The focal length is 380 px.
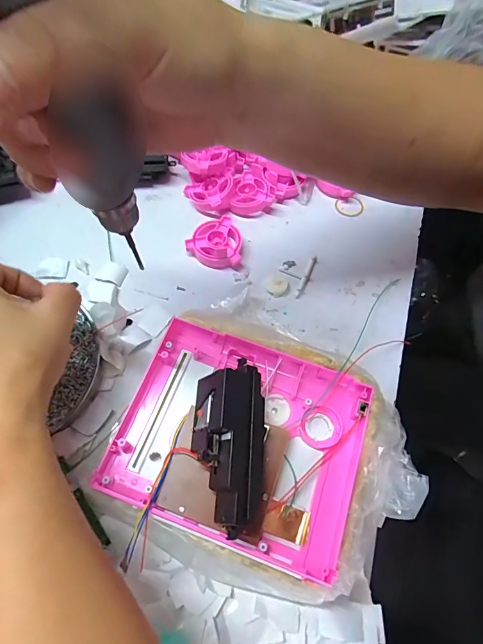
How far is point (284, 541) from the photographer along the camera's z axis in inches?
9.75

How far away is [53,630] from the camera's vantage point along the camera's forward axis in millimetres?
132

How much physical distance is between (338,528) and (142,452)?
0.463 ft

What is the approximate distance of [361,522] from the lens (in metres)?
0.25

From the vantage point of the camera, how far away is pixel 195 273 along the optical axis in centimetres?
37.2

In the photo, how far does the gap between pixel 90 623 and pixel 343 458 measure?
180 mm

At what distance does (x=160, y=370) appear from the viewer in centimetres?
29.0

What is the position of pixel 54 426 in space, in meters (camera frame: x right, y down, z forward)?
(-0.143, 0.079, 0.290)

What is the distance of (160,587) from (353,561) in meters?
0.13

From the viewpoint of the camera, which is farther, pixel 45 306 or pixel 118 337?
pixel 118 337

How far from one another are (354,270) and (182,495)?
260 mm

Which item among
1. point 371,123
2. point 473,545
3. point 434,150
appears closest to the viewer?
point 371,123

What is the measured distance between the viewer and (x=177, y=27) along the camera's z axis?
0.429 feet

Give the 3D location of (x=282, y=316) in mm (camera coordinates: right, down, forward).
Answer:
(38, -5, 353)

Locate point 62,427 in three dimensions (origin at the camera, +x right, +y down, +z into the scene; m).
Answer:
(-0.137, 0.081, 0.290)

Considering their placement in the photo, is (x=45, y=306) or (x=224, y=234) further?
(x=224, y=234)

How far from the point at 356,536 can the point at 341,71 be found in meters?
0.27

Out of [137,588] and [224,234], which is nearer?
[137,588]

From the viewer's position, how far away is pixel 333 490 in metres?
0.26

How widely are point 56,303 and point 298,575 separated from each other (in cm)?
22.3

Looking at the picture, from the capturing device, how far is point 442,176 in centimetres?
25.9

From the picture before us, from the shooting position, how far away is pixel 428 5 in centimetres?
37.5

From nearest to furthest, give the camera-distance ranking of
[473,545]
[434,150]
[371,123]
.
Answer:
1. [371,123]
2. [434,150]
3. [473,545]
